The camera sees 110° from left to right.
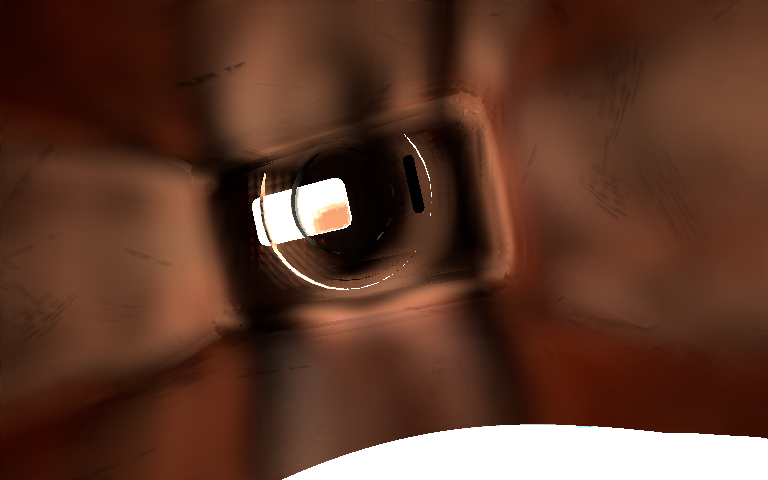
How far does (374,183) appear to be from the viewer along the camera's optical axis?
0.206ft

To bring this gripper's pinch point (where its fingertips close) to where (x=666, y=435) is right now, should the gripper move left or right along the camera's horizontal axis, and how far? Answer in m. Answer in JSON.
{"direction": "right", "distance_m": 0.038}

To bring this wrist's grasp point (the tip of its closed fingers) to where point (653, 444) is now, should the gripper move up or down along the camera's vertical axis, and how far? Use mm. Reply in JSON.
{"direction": "down", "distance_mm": 24}

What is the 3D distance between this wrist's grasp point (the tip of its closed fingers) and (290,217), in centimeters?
10.0

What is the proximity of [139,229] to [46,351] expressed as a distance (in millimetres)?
22

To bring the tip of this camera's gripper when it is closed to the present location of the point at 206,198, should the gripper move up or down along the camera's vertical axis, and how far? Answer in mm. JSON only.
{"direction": "up", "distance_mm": 20}

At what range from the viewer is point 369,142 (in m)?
0.061

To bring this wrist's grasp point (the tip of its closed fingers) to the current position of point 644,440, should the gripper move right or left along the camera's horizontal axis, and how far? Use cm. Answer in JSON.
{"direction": "right", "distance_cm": 3.5}

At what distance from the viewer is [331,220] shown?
63 mm

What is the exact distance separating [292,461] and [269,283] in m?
0.056

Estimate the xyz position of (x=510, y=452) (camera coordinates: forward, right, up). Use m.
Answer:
(0.049, 0.023, -0.039)

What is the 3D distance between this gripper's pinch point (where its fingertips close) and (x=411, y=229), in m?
0.098

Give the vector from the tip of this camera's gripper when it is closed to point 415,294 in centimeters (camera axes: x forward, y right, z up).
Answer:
(-10.1, -0.3, -0.1)

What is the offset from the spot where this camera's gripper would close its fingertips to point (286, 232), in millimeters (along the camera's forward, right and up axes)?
(-93, -33, 12)

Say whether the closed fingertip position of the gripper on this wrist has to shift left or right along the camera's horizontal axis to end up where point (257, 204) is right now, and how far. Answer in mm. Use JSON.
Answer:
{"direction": "left", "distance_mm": 41}

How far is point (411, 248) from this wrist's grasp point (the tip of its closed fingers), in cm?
9.7

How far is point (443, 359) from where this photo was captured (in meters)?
0.028

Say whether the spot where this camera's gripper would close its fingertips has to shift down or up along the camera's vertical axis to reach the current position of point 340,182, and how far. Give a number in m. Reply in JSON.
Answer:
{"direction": "up", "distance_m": 0.024}

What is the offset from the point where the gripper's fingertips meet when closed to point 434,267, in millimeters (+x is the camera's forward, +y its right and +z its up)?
(-98, 2, 4)
